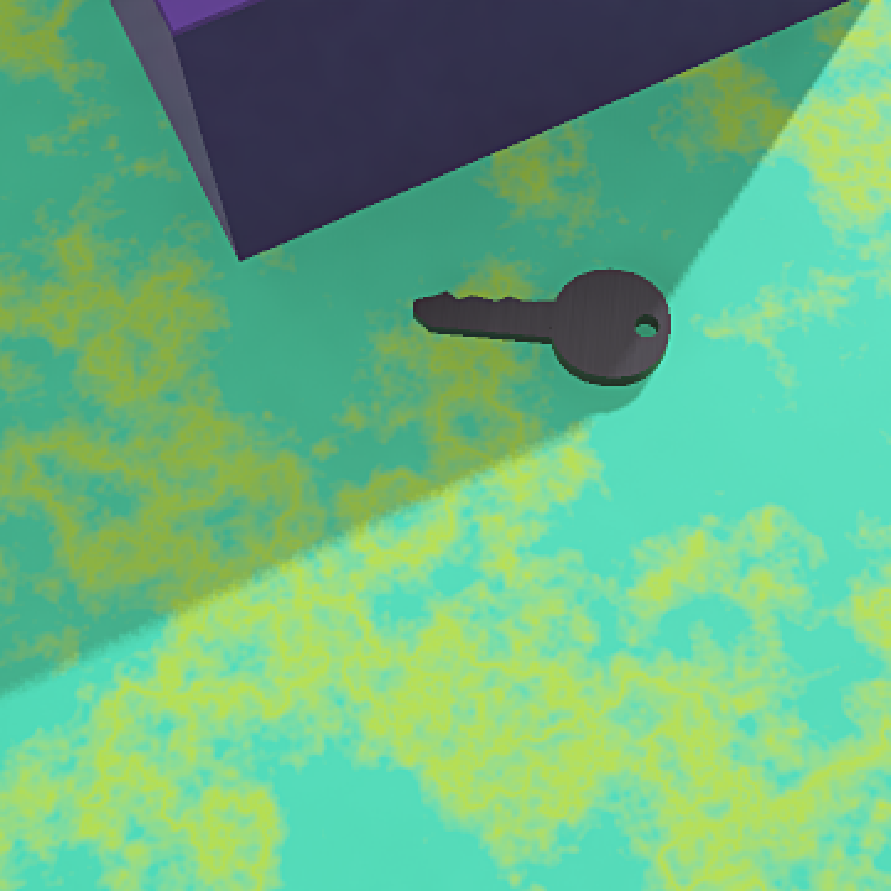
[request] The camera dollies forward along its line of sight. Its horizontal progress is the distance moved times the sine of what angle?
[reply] 22 degrees
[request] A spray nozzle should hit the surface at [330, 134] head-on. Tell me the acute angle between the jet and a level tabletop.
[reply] 0 degrees
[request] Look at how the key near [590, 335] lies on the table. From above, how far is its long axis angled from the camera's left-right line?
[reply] 16 degrees
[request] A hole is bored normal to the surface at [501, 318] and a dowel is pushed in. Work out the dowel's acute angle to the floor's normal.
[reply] 1 degree
